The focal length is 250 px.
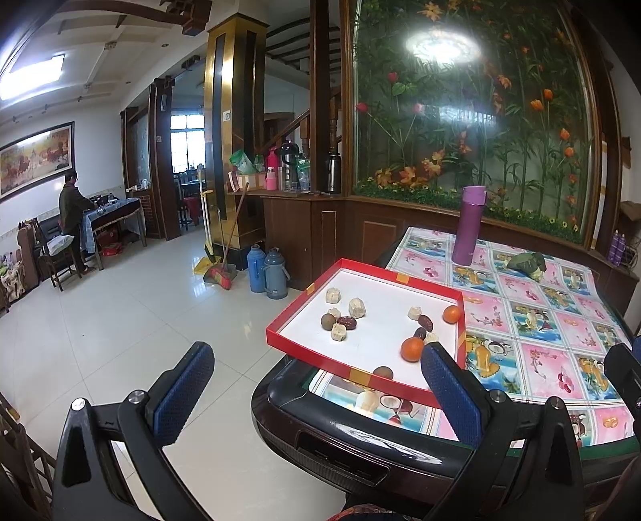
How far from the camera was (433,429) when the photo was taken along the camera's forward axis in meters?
0.22

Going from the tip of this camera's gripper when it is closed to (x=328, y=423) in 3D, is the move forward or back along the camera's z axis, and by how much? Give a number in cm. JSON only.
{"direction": "forward", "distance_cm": 10.1}

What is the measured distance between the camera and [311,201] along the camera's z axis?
161.0cm

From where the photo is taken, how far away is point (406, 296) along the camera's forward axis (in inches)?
17.90

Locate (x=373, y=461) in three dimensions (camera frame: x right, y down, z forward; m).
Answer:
(0.056, 0.193, 0.192)

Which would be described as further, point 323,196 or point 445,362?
point 323,196

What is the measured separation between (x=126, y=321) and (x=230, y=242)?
1182 millimetres

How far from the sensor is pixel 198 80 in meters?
2.90

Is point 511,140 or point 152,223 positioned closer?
point 511,140

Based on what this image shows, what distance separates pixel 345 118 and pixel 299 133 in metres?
0.59

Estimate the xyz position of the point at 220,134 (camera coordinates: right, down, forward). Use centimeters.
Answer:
(-88.0, -123.7, 185.3)

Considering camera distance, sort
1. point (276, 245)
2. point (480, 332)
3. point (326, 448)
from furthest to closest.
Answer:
point (276, 245) > point (480, 332) > point (326, 448)

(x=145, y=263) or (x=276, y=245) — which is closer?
(x=276, y=245)

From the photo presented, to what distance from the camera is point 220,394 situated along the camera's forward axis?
1.07 meters

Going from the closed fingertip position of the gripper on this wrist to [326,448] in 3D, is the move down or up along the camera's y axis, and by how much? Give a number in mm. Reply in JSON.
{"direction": "down", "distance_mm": 154}

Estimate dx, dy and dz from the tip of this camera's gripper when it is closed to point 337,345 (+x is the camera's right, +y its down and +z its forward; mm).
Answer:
(28, 69, 204)

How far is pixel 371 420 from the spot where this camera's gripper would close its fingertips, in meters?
0.17

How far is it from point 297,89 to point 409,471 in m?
5.83

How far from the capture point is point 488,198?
4.122 feet

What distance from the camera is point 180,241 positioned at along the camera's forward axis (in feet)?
10.38

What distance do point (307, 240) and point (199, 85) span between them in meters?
4.03

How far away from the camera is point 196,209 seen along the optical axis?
3.50 meters

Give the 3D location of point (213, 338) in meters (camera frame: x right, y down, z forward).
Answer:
(-0.673, 0.430, 1.451)

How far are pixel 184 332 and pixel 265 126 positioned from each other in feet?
6.43

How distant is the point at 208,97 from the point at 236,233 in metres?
1.40

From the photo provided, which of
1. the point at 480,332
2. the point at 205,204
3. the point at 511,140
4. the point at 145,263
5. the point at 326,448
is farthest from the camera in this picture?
the point at 145,263

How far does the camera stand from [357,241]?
1.75 meters
